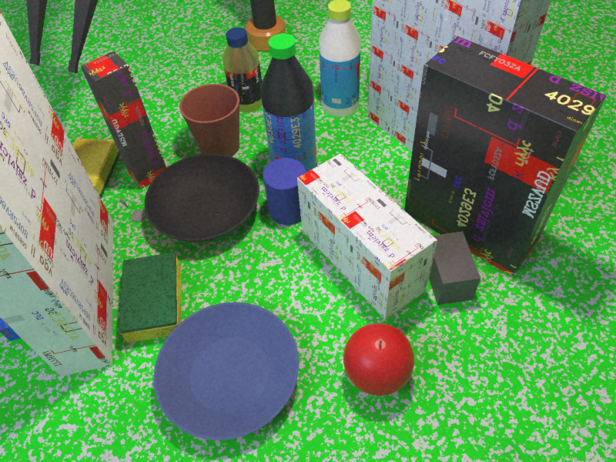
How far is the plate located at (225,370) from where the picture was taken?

~590 mm

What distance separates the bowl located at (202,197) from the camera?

~744 mm

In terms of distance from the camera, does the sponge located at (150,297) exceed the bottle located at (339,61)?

no

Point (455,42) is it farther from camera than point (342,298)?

no

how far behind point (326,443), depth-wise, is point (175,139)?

~281 mm

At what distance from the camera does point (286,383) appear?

~562 mm

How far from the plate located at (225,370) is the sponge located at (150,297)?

~121 mm

